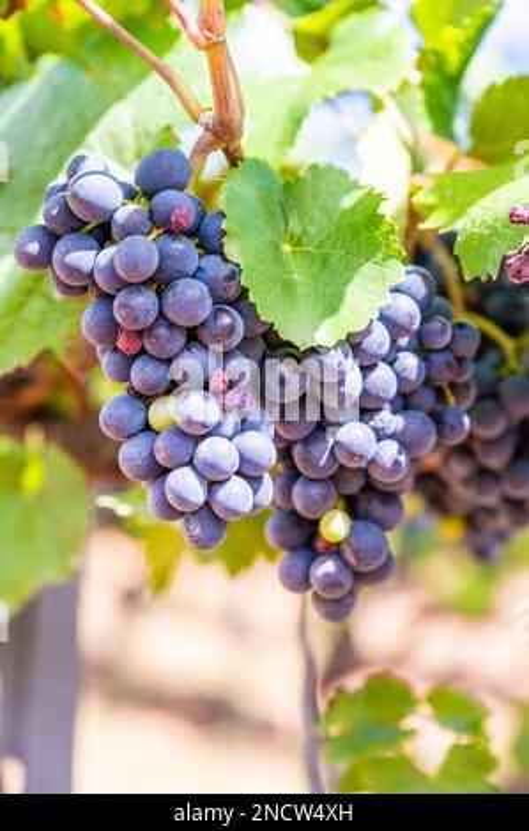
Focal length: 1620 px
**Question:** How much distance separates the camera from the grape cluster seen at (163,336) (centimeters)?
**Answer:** 47.7 cm

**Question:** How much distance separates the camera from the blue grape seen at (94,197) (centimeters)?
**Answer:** 47.5 cm

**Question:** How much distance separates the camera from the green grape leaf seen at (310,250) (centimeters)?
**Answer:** 50.9 cm

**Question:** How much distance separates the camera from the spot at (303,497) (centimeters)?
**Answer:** 52.7 cm

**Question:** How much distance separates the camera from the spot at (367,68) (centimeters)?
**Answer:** 58.3 cm

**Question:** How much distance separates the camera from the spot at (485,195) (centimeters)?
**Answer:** 52.3 cm

